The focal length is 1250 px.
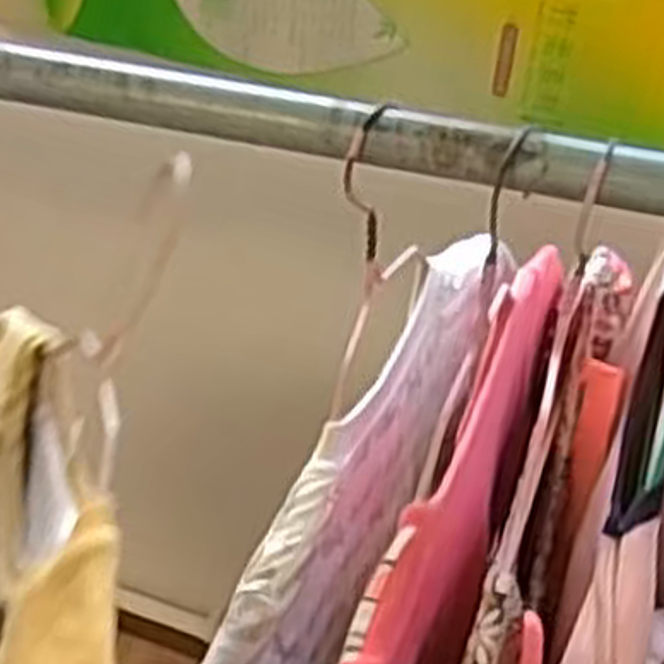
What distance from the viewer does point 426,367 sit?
0.660 metres

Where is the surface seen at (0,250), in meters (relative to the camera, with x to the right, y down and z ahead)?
(-0.470, -0.115, 1.740)

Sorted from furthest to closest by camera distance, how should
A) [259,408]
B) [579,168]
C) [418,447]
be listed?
1. [259,408]
2. [418,447]
3. [579,168]

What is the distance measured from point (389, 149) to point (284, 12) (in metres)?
0.404

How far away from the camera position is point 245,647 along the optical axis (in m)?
0.534

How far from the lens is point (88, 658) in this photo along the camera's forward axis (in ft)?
1.336

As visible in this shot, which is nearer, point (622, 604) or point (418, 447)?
point (622, 604)

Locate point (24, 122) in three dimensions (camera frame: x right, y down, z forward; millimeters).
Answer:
(-429, -293, 1713)

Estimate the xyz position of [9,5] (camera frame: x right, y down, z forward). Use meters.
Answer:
(-0.252, -0.255, 0.958)

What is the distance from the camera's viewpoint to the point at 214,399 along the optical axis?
88.2 centimetres

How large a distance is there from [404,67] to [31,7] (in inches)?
11.93

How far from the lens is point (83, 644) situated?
0.410m

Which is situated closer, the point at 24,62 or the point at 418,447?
the point at 24,62

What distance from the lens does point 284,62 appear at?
0.906 meters

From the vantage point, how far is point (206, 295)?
2.862 ft

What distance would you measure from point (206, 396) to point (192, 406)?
0.012 metres

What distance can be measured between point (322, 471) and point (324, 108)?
0.526 ft

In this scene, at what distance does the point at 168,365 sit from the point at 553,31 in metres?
0.346

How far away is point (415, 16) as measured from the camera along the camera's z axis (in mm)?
852

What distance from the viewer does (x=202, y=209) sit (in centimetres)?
86.8

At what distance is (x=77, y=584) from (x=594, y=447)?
35.5cm

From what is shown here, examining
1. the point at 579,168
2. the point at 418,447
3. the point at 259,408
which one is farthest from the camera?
the point at 259,408

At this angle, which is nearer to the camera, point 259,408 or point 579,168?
point 579,168
